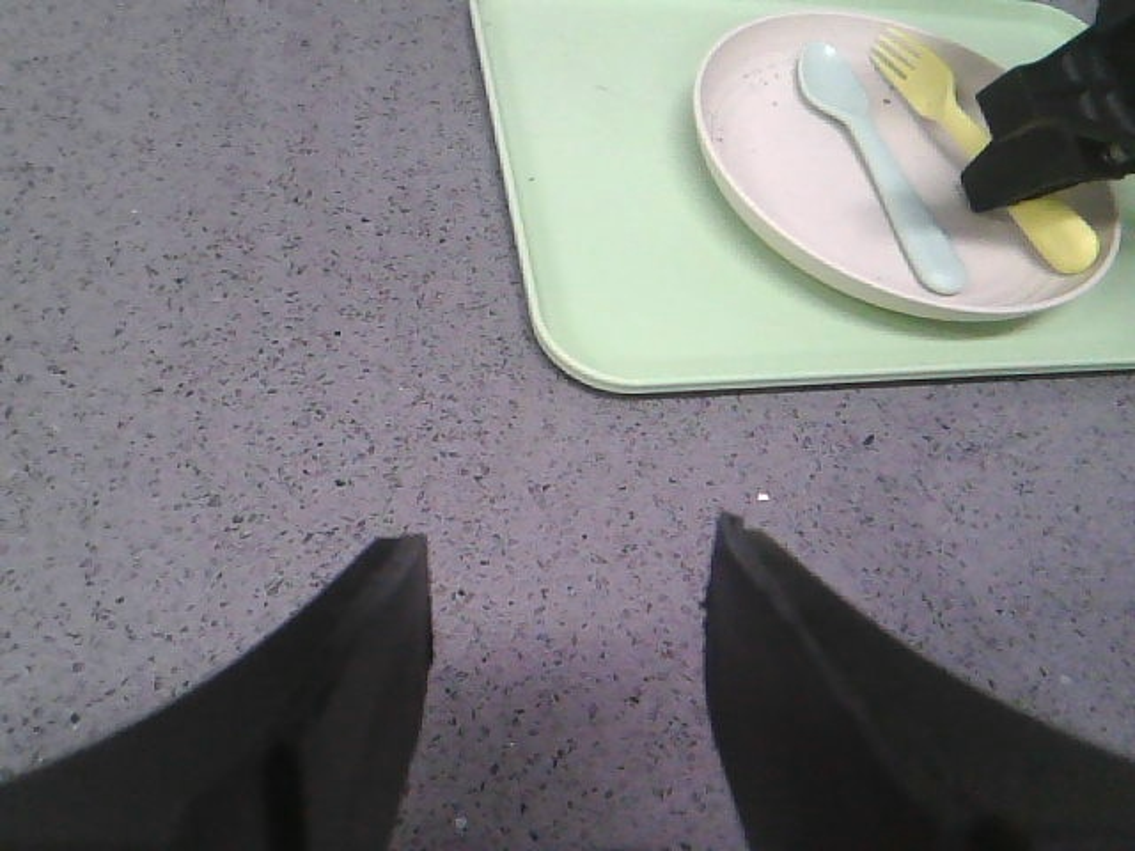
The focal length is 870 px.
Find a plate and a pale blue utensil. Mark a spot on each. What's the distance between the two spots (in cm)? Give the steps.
Plate: pixel (786, 167), depth ≈ 40.9 cm
Pale blue utensil: pixel (834, 89), depth ≈ 43.8 cm
Offset in the image plane ≈ 5.5 cm
Depth offset = 43.8 - 40.9 = 2.9 cm
Distance = √(offset in the image plane² + depth offset²) = √(5.5² + 2.9²) = 6.2 cm
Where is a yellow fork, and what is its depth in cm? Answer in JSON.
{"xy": [1057, 231], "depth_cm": 38.0}
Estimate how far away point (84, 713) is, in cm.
23.0
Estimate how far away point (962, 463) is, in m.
0.333
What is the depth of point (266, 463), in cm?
28.0
